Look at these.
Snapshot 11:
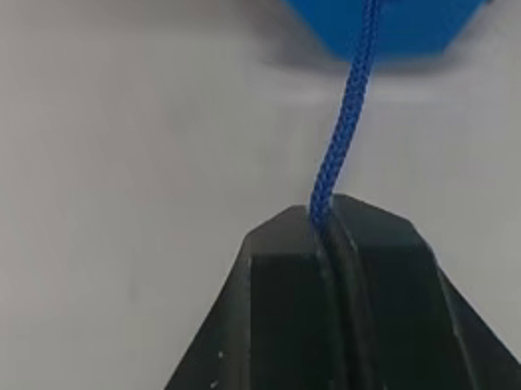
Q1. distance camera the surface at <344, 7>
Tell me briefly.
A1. About 11.2 cm.

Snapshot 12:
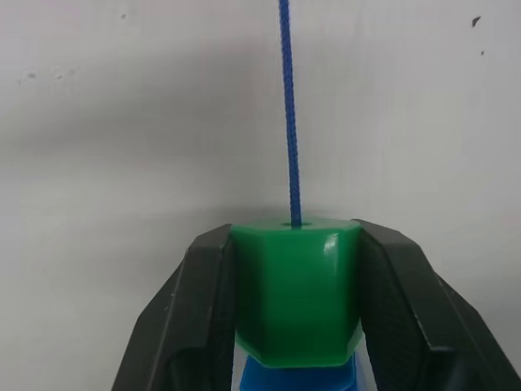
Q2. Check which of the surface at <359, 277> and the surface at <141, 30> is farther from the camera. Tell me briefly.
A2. The surface at <141, 30> is further.

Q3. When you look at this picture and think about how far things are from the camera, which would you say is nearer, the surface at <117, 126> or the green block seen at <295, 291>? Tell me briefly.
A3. The green block seen at <295, 291> is nearer.

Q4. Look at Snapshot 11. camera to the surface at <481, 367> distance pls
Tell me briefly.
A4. Its depth is about 6.7 cm.

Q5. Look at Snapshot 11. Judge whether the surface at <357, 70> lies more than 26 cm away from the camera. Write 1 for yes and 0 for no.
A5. 0

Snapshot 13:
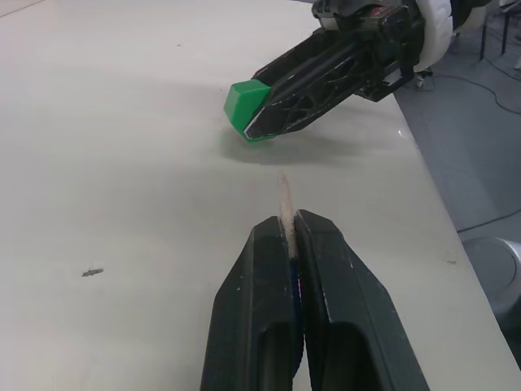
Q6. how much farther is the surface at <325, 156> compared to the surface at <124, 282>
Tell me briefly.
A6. Approximately 7.7 cm.

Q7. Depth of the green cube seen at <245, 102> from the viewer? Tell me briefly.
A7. Approximately 17.3 cm.

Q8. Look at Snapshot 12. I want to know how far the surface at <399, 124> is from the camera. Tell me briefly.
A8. It's roughly 10.6 cm from the lens.

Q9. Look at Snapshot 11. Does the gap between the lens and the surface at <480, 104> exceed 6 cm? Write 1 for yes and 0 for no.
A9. 1

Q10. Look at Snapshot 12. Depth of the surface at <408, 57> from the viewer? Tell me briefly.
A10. 10.4 cm or so.

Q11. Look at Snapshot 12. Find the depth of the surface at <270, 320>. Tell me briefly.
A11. About 8.2 cm from the camera.

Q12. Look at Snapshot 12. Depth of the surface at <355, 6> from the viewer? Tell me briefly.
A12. 10.2 cm or so.

